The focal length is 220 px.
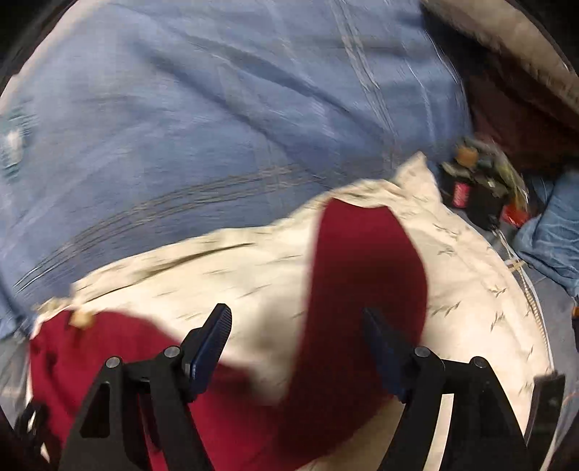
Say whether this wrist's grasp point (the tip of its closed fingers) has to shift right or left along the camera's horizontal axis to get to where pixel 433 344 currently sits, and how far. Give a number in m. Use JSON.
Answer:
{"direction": "right", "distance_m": 0.105}

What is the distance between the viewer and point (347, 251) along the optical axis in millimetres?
205

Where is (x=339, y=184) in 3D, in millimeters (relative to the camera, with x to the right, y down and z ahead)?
(49, -69, 228)

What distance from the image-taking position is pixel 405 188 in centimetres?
24.4

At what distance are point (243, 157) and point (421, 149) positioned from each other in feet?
0.71

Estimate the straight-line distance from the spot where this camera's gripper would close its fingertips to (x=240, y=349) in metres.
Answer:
0.07

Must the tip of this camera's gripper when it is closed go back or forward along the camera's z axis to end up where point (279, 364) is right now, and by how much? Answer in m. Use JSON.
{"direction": "forward", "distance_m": 0.023}

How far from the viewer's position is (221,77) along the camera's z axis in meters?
0.15

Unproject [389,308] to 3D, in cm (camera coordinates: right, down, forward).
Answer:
(7.4, 4.6, 15.8)

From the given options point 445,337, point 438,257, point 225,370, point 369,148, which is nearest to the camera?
point 445,337

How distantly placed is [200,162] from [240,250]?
0.10 metres

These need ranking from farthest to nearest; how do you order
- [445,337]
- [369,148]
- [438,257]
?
[369,148]
[438,257]
[445,337]

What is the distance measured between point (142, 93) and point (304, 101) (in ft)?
0.55

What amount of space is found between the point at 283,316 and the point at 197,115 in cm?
19.9

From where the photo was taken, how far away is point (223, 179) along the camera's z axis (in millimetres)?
202

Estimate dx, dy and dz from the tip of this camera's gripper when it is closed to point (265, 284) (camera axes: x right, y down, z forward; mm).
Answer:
(-28, -3, 73)

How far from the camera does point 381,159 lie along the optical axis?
22.5 centimetres

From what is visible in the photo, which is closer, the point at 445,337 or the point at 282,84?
the point at 445,337

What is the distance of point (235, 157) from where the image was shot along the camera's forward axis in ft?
0.63

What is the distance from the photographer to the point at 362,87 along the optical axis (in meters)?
0.18

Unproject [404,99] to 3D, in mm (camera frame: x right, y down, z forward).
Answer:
(130, -176, 194)

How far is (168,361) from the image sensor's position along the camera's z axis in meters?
0.06

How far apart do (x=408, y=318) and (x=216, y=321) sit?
13.8 cm

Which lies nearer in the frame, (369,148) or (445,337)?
(445,337)

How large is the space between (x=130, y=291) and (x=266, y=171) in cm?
23.0

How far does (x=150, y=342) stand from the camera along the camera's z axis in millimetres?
174
